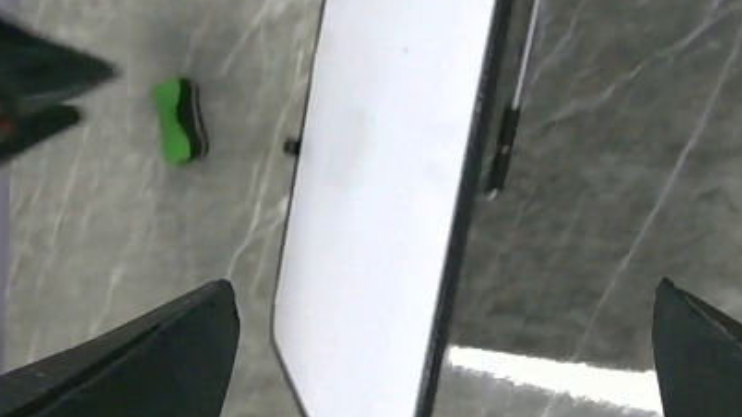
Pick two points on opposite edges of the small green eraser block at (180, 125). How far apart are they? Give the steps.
Physical size ~ 7.2 cm
Endpoints: (171, 79), (188, 160)
Apparent size = sqrt((188 - 171)**2 + (160 - 79)**2) = 83 px
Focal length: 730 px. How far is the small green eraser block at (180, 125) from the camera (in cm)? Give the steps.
Depth = focal length * physical size / apparent size = 730 * 7.2 / 83 = 63.3 cm
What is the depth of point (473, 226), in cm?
48.6
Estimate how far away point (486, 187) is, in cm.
47.9
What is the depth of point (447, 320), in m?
0.27
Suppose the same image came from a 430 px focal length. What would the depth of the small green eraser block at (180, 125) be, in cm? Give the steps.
Depth = focal length * physical size / apparent size = 430 * 7.2 / 83 = 37.3 cm
